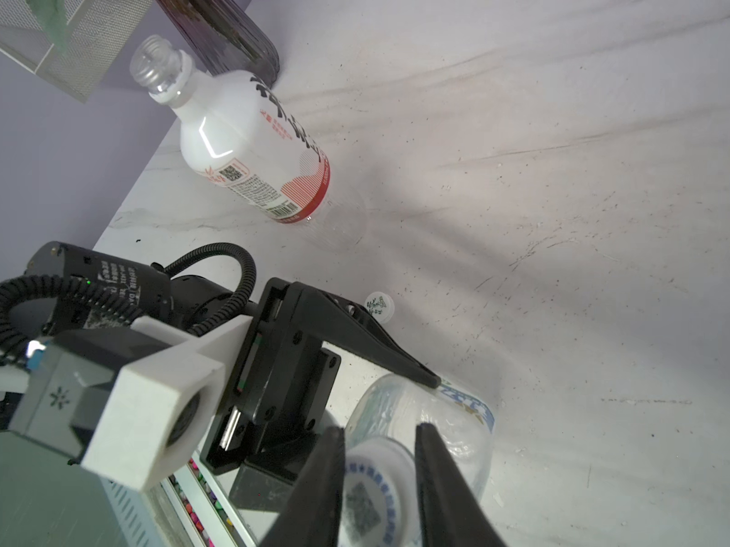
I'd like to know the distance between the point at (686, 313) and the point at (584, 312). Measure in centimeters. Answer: approximately 6.6 cm
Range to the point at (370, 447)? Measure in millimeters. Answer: approximately 104 mm
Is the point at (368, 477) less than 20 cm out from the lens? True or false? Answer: true
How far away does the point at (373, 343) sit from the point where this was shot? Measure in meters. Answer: approximately 0.158 m
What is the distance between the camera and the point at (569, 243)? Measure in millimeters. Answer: approximately 266 mm
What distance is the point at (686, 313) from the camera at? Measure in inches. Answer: approximately 8.8 in
